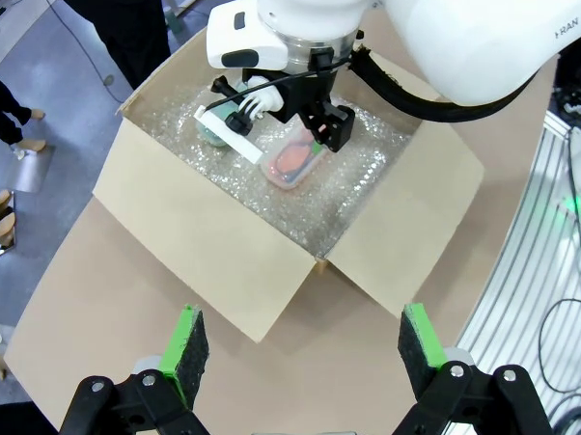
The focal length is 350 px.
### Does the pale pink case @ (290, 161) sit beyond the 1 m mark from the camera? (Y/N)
N.

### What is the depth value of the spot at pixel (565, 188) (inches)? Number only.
24.5

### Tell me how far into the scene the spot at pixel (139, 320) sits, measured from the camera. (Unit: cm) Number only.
47.0

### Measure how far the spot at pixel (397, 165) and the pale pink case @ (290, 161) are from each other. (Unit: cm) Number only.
17.1

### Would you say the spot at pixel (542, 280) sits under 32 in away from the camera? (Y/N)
Y.

